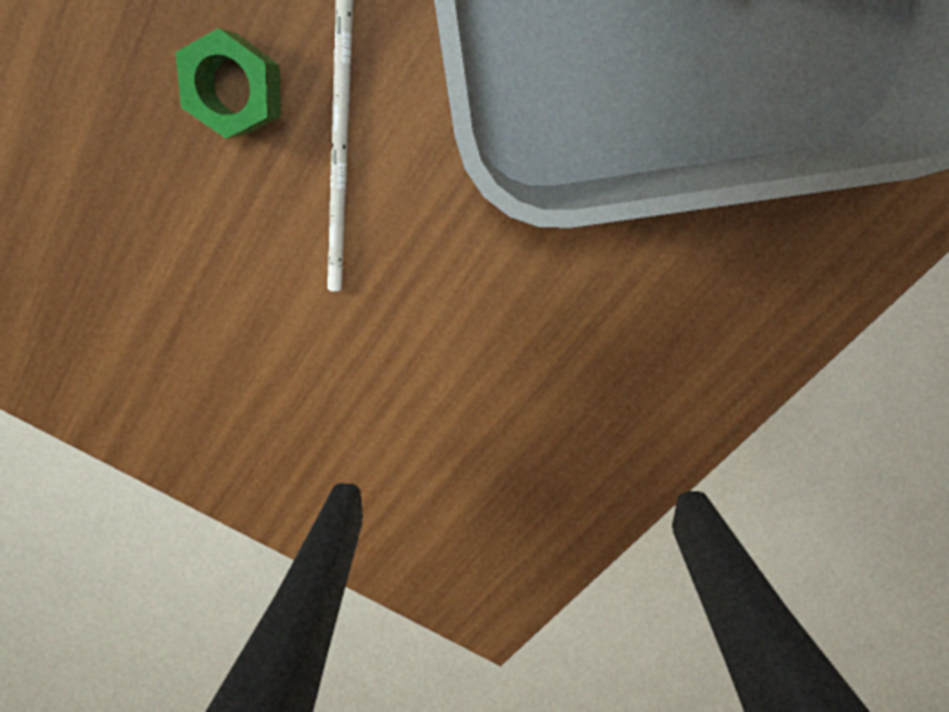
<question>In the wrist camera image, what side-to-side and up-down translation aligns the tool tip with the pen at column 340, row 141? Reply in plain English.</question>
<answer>The in-plane displacement between the gripper axis and the pen at column 340, row 141 amounts to 7.7 centimeters left and 6.4 centimeters up.</answer>
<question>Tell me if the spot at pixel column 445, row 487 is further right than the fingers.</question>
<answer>Nope.</answer>
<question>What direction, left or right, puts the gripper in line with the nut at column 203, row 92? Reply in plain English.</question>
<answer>To bring the tool in line with the nut at column 203, row 92, nudge it left.</answer>
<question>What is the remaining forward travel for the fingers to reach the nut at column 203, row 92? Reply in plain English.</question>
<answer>The forward distance from the fingertips along the tool axis to the nut at column 203, row 92 is 18.1 centimeters.</answer>
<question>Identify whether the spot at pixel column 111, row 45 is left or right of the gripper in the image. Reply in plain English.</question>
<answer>With the gripper as reference, the spot at pixel column 111, row 45 sits to the left.</answer>
